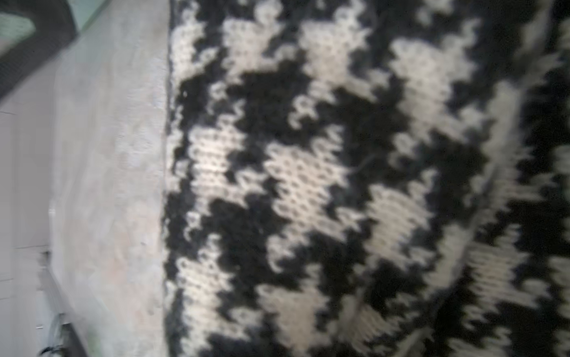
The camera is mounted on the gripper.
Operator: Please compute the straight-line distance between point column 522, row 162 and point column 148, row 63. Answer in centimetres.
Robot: 26.7
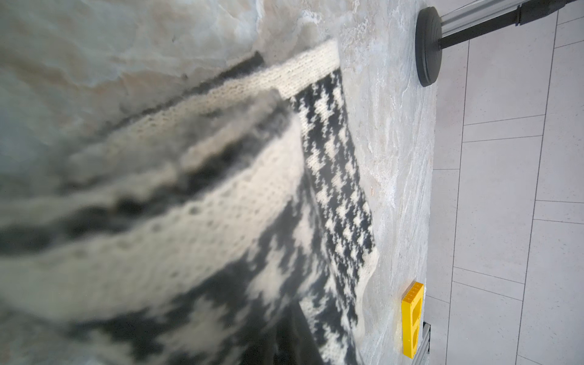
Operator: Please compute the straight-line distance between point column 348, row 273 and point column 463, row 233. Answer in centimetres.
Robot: 51.1
